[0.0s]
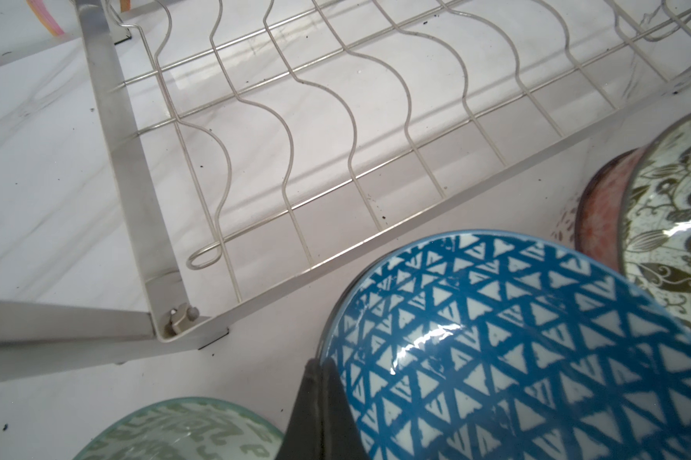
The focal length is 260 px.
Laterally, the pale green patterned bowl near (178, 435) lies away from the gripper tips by 6.8 centimetres to the left.
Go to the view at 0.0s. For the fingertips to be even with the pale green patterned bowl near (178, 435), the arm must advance 1.0 centimetres.
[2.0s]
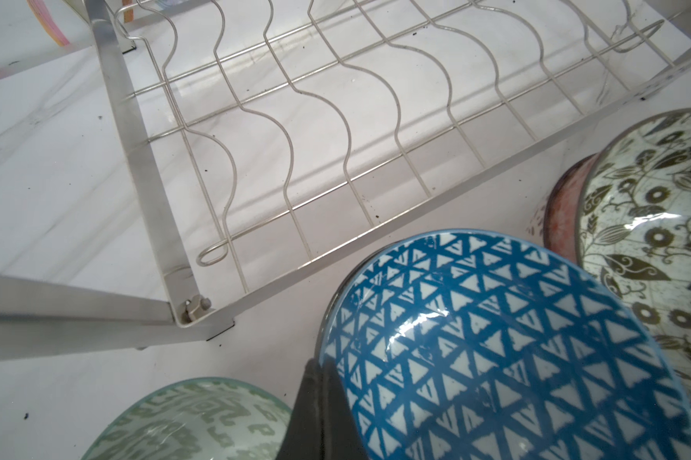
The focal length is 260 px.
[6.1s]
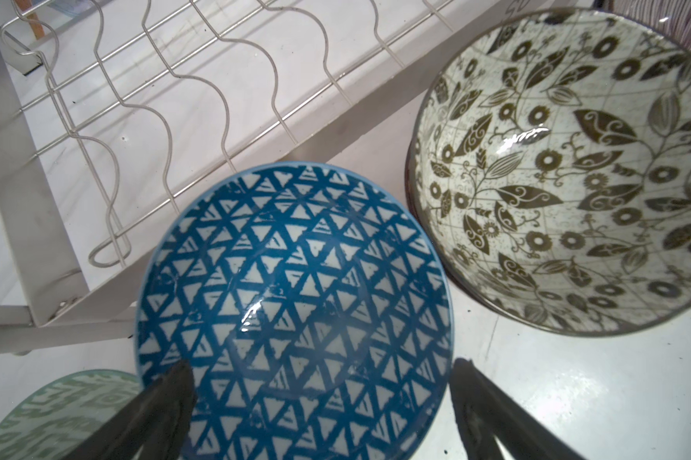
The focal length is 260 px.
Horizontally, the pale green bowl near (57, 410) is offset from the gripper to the left.
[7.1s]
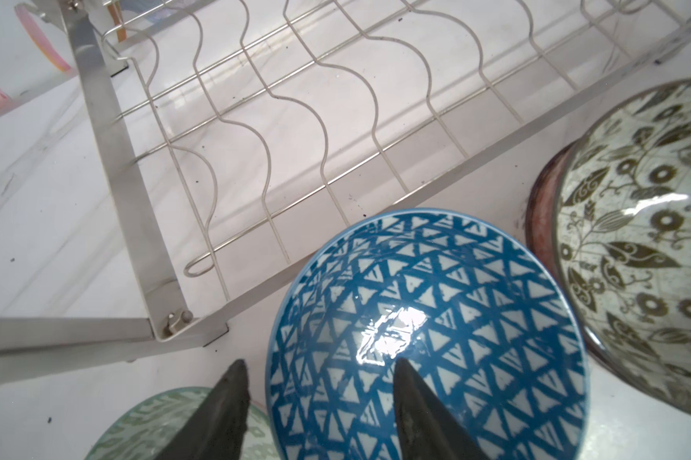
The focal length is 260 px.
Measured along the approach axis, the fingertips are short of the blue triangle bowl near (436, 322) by 3.7 centimetres.
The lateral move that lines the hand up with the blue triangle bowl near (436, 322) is 6.0 centimetres to the right.
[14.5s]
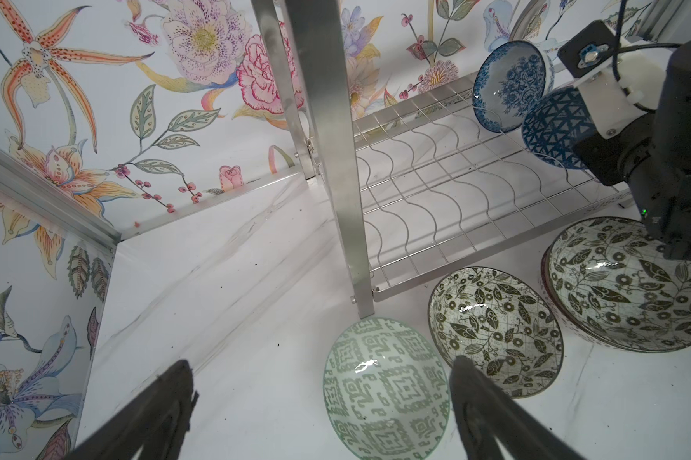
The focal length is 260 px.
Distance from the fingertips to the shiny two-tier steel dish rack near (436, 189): 35.2 centimetres.
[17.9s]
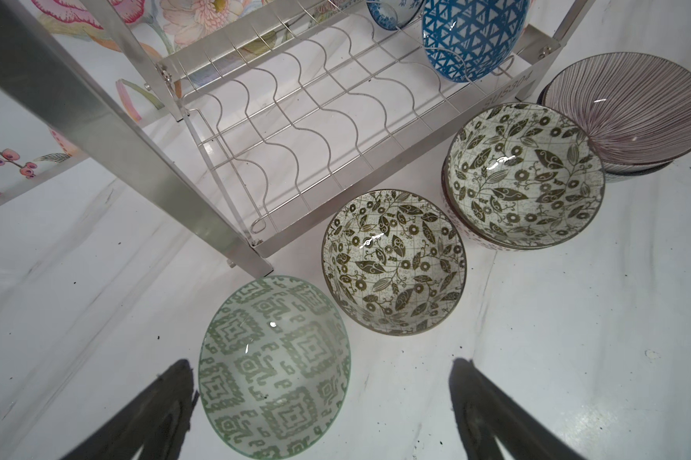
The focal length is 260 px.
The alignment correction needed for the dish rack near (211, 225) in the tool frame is 7.1 centimetres to the left and 1.1 centimetres up.
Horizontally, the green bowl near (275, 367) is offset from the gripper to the left.
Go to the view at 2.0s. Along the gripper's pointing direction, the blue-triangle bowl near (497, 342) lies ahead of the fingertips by 2.1 centimetres.
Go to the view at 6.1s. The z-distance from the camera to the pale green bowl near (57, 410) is 12.6 centimetres.
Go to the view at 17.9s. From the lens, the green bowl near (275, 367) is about 24.1 centimetres away.
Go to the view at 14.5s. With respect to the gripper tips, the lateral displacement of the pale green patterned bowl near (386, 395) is 7.4 centimetres to the right.
